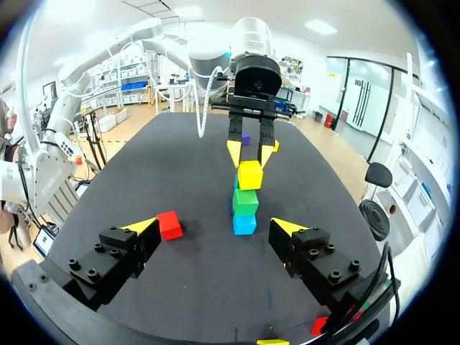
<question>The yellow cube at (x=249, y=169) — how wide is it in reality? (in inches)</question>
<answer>1.3 in</answer>
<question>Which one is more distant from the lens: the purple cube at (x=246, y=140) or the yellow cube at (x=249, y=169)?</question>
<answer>the purple cube</answer>
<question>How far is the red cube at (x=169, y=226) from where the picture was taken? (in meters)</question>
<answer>0.192 m</answer>
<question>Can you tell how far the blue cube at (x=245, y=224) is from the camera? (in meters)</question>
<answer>0.208 m</answer>
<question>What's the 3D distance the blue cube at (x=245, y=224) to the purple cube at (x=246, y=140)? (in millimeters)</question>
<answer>294 mm</answer>
